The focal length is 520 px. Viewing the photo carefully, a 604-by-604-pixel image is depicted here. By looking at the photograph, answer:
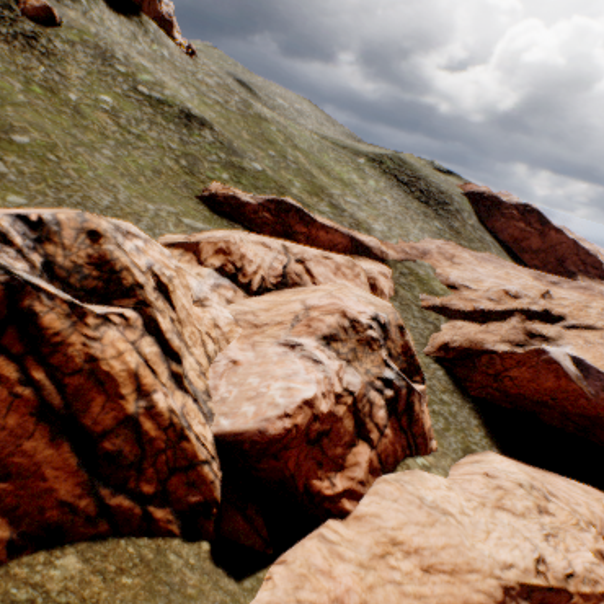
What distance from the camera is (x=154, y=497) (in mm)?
17626

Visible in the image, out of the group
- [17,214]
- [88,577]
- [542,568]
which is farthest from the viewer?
[542,568]

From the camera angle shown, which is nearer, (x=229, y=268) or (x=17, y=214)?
(x=17, y=214)

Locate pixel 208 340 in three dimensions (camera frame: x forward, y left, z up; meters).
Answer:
(24.78, 4.49, -1.94)

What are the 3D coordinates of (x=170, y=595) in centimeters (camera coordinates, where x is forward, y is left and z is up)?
(1594, 425, -952)

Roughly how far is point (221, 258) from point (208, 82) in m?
41.9

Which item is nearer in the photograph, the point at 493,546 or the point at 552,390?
the point at 493,546

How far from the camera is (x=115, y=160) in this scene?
1560 inches

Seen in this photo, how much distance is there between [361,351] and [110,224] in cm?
1295

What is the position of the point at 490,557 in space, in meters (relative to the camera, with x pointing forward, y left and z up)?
(21.10, -7.90, -10.76)

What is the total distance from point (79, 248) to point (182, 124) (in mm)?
34747

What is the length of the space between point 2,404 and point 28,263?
5150 mm

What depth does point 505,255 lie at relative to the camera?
74291 millimetres

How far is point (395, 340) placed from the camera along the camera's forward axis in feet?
95.6

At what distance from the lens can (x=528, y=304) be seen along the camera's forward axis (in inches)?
1894

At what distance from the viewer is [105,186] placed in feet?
115

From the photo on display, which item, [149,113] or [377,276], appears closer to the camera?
[377,276]

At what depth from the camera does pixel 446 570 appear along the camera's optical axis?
19.9 meters

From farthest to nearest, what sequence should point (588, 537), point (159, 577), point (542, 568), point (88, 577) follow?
point (588, 537) > point (542, 568) > point (159, 577) > point (88, 577)

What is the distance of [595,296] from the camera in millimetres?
63160

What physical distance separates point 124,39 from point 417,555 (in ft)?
196

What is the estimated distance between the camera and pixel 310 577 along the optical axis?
710 inches

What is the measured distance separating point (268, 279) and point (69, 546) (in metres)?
20.9
